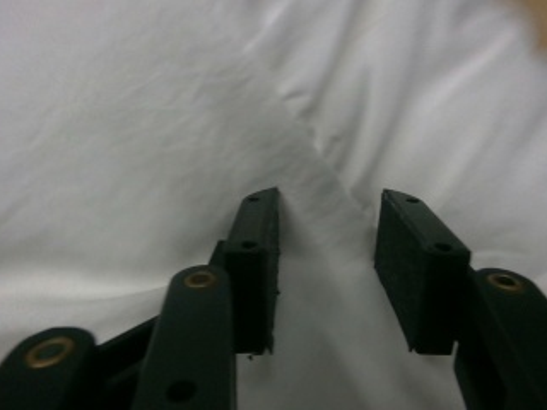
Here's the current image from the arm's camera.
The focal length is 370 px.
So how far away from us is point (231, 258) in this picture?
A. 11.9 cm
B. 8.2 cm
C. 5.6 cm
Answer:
B. 8.2 cm
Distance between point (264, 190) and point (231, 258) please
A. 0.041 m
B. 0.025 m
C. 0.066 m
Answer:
C. 0.066 m
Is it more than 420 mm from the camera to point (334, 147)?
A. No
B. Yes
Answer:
A. No
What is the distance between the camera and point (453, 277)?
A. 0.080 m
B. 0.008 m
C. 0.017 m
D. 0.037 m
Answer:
A. 0.080 m
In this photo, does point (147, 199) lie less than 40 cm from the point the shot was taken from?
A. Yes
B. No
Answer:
A. Yes
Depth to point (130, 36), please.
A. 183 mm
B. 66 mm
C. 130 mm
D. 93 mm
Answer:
A. 183 mm
